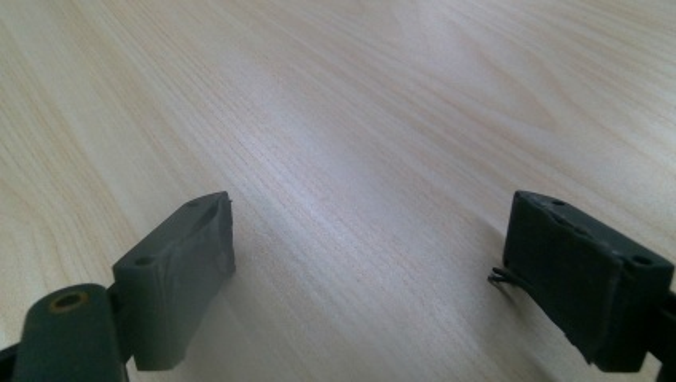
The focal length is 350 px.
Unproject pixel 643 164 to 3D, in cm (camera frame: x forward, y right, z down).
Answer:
(11.9, 10.5, -0.9)

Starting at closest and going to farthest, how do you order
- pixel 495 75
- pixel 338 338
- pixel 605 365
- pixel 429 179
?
pixel 605 365
pixel 338 338
pixel 429 179
pixel 495 75

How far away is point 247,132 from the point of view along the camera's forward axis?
0.127 meters

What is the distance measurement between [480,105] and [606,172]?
0.157 feet

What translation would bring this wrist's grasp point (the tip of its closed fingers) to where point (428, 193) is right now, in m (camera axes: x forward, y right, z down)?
(0.002, 0.021, -0.006)

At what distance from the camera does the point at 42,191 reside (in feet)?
0.379

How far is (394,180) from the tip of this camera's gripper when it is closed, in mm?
15

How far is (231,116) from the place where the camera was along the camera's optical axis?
5.13 inches

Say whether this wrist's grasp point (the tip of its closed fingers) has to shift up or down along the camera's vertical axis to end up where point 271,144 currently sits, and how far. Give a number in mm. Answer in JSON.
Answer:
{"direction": "up", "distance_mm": 23}

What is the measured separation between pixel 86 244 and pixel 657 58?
22.5cm

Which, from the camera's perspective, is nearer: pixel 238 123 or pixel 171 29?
pixel 238 123

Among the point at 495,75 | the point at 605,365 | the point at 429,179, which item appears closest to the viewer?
the point at 605,365

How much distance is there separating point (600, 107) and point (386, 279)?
108 mm

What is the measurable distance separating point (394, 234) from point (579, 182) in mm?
66

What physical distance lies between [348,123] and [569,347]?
96 mm

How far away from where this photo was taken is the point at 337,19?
15.7 cm

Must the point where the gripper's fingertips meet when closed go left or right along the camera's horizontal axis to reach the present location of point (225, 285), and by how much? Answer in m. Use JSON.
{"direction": "left", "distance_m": 0.041}

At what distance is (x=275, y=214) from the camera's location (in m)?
0.111

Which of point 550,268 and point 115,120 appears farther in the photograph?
point 115,120

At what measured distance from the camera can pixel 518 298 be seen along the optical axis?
0.098 m

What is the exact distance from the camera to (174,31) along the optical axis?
0.154 meters

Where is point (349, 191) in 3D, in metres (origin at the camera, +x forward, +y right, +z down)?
(0.115, 0.004, 0.000)

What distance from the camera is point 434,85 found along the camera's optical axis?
0.137 metres

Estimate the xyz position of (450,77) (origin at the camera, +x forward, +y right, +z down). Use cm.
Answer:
(13.9, 4.5, -4.6)

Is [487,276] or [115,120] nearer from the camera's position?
[487,276]

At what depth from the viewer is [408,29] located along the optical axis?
0.153 meters

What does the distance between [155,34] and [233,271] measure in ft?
0.388
